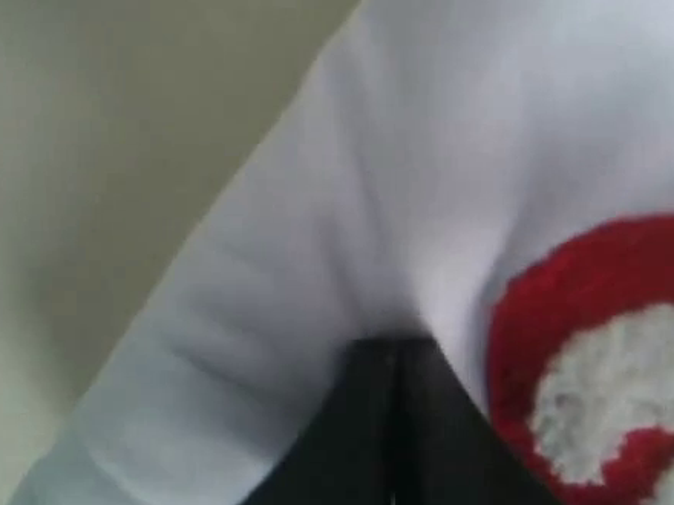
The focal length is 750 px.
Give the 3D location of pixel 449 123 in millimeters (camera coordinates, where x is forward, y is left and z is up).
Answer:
(105, -16, 18)

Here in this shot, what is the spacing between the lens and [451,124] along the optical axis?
0.346 feet

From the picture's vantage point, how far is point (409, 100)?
0.11 m

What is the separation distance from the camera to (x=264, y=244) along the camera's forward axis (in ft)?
0.38

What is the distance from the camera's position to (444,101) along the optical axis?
0.343 ft

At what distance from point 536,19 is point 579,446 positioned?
0.07 metres

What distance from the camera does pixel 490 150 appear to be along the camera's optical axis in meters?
0.11

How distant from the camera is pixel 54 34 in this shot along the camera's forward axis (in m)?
0.13

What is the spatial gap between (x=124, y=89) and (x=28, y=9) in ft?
0.07

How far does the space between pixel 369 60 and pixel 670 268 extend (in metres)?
0.06

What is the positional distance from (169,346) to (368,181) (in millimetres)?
42

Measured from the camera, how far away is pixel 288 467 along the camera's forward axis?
0.271ft

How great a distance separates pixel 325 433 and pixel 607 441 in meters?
0.05

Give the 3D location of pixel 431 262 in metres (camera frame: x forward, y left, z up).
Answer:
(0.113, -0.014, -0.002)

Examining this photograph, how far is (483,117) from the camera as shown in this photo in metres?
0.10

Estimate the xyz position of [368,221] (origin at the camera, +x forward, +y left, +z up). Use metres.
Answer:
(0.112, -0.005, 0.005)

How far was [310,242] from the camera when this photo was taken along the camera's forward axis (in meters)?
0.12

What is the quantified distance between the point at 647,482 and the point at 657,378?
0.055 ft
